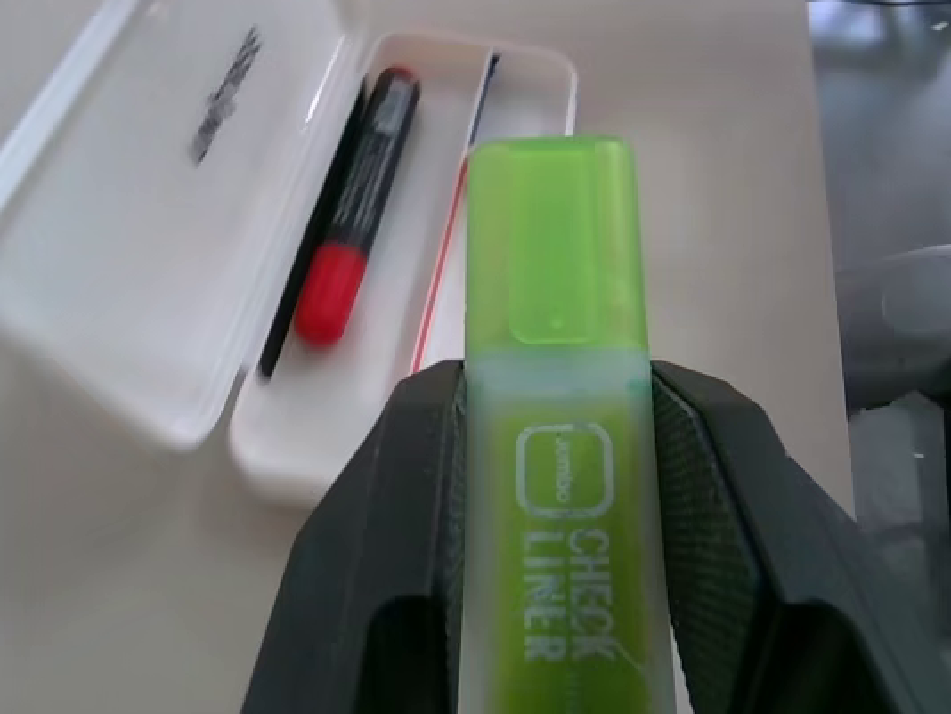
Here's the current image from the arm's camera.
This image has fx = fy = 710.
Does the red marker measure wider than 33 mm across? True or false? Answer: false
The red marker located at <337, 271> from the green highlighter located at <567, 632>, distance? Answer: around 171 mm
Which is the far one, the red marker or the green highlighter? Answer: the red marker
